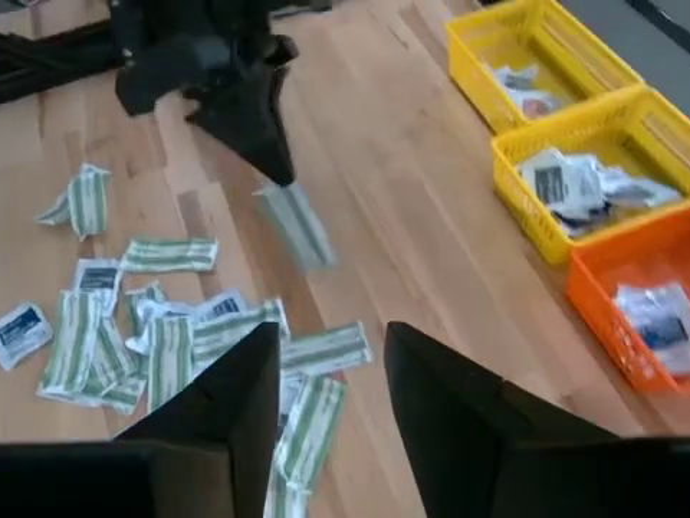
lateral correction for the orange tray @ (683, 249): right
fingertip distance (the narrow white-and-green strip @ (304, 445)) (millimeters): 252
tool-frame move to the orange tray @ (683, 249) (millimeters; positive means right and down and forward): (306, 70, 259)
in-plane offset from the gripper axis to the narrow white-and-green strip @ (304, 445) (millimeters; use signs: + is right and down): (-5, 187)
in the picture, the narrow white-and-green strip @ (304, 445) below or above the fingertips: below
